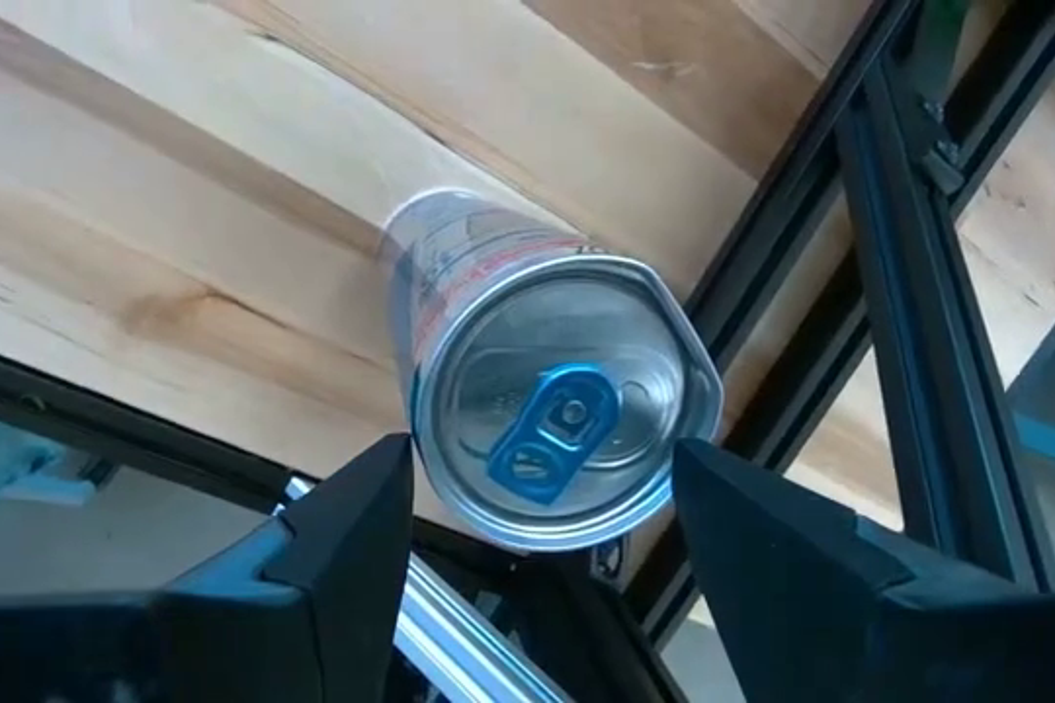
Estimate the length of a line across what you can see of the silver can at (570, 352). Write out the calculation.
Actual span ~ 5.0 cm
Edges: (403, 397), (686, 322)
Span in the image = sqrt((686 - 403)**2 + (397 - 322)**2) = 293 px
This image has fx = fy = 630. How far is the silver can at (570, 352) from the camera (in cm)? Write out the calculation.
Distance from the camera = focal length * actual span / span in the image = 630 * 5.0 / 293 = 10.8 cm
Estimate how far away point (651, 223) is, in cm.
23.9
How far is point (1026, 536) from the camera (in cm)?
12.0
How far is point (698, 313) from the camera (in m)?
0.248
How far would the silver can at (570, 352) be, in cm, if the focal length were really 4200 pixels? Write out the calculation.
Distance from the camera = focal length * actual span / span in the image = 4200 * 5.0 / 293 = 71.7 cm
